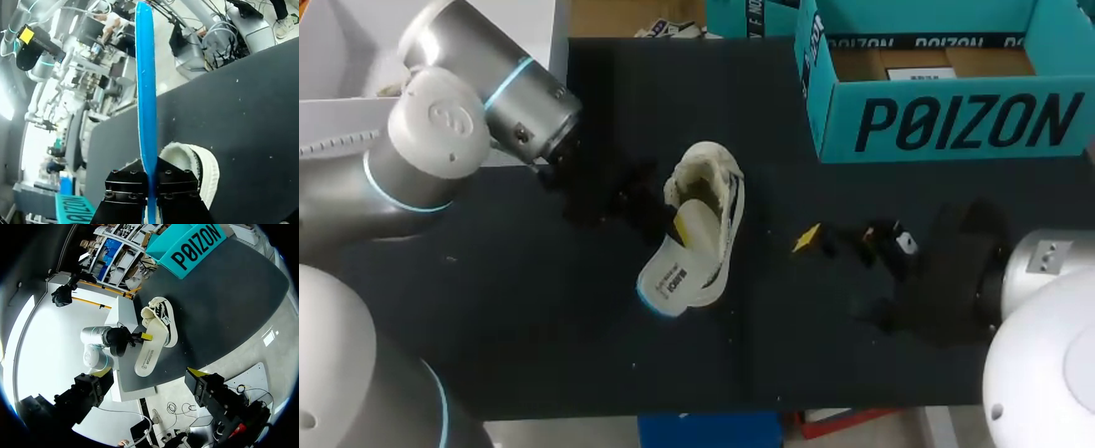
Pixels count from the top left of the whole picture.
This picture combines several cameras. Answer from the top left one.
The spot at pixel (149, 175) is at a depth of 8.6 cm.
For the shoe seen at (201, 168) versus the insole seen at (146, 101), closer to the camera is the insole.
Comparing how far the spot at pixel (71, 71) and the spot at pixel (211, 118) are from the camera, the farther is the spot at pixel (71, 71).
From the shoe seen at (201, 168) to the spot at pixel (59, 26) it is 555.1 cm.
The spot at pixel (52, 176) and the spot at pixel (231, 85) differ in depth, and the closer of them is the spot at pixel (231, 85).
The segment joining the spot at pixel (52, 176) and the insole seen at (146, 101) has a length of 559.3 cm.
